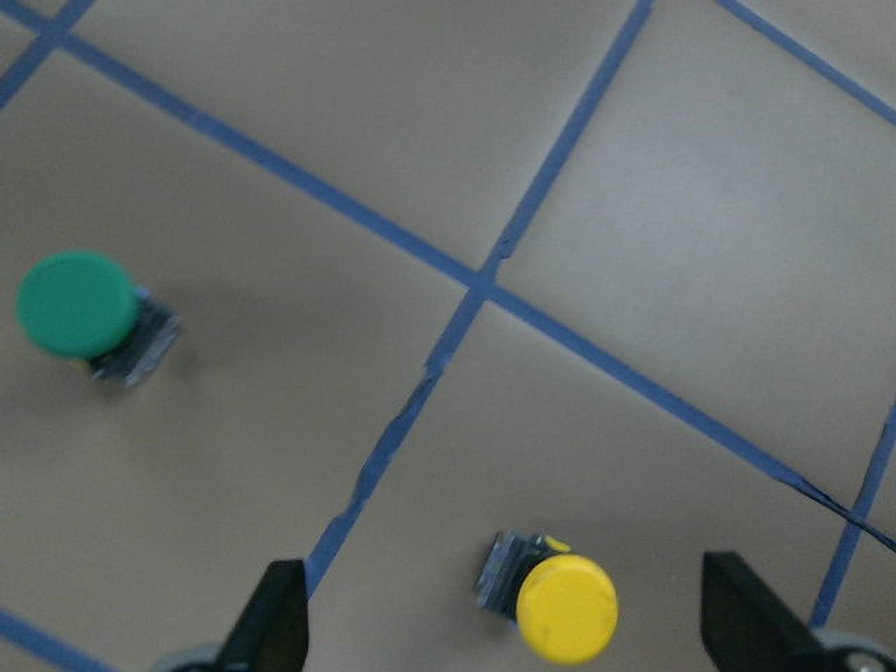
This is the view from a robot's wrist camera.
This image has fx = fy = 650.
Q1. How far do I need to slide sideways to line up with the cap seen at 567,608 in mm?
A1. right by 30 mm

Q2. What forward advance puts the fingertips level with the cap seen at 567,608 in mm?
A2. 67 mm

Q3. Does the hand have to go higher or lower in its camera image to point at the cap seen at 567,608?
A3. down

